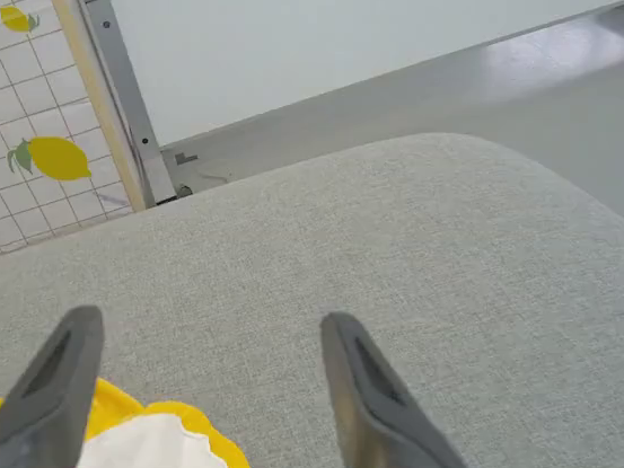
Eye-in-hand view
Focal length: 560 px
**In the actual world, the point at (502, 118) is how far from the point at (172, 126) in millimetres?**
600 mm.

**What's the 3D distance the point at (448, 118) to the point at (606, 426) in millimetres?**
941 mm.

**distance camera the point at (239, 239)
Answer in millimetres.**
375 mm.

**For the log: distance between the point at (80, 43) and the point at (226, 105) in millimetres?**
360 mm.

